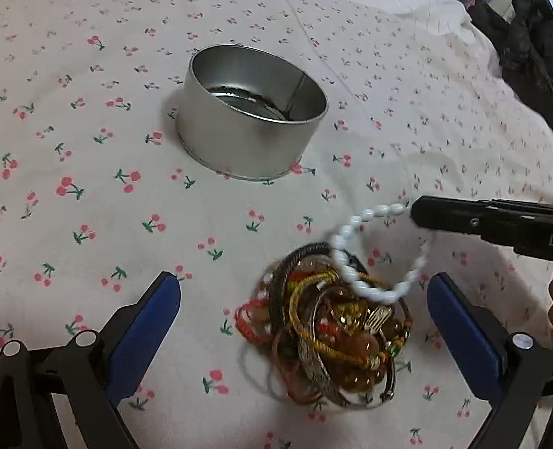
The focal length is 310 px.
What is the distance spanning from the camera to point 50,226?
13.3 centimetres

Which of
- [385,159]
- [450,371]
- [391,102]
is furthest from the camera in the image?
[391,102]

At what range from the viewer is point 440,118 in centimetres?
31.6

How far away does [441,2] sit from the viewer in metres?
0.65

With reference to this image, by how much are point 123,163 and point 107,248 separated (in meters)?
0.06

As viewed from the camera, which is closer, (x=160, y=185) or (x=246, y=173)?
(x=160, y=185)

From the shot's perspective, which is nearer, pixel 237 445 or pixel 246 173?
pixel 237 445

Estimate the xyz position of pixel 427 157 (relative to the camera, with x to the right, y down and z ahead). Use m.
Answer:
(0.146, -0.063, 0.264)

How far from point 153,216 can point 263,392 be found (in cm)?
10.7

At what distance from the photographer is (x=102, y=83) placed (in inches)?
7.49

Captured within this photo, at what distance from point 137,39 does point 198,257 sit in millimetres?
223

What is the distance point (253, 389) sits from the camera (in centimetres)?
12.9

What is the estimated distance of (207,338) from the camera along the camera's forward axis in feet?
0.45

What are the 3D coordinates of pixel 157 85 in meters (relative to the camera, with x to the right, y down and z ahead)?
(-0.097, -0.107, 0.213)

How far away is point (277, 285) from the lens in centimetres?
15.1

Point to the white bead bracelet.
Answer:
(378, 258)

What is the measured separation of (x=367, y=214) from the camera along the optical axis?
0.691 feet

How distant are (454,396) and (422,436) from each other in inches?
1.40
